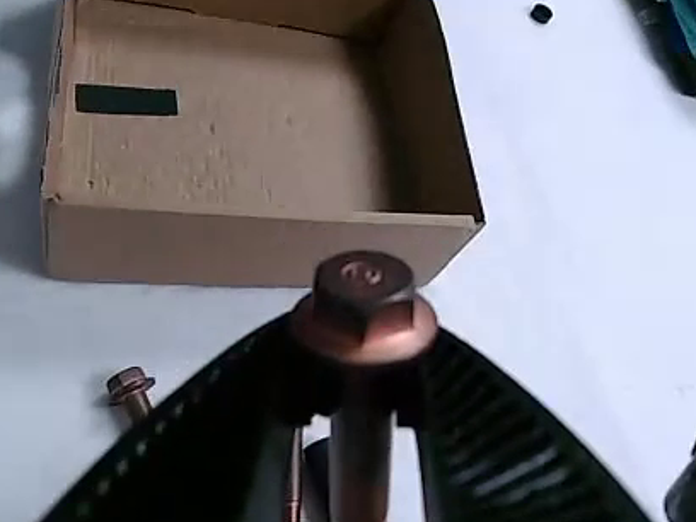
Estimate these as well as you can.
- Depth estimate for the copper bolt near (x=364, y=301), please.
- 11.3 centimetres
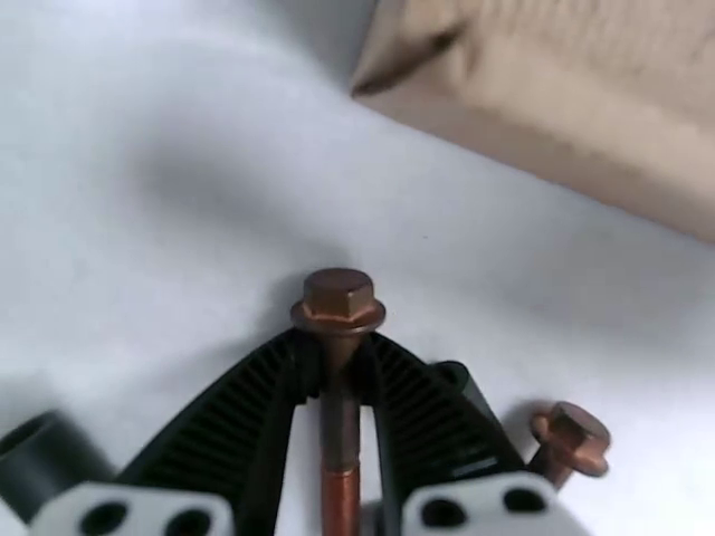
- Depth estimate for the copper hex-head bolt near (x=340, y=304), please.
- 10.6 centimetres
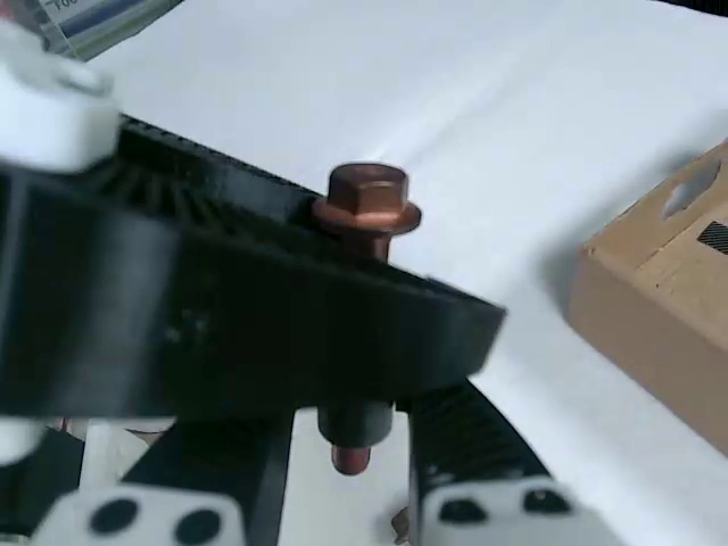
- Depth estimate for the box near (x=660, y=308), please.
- 20.4 centimetres
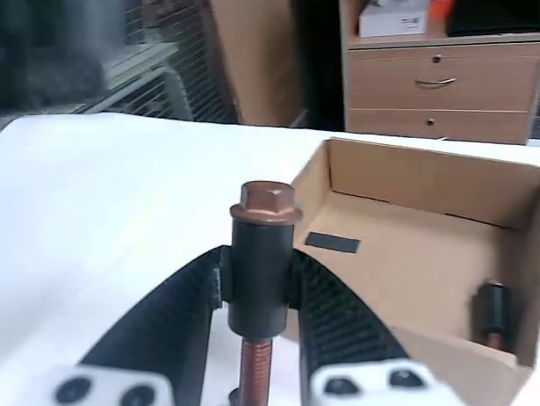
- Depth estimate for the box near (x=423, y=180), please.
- 37.8 centimetres
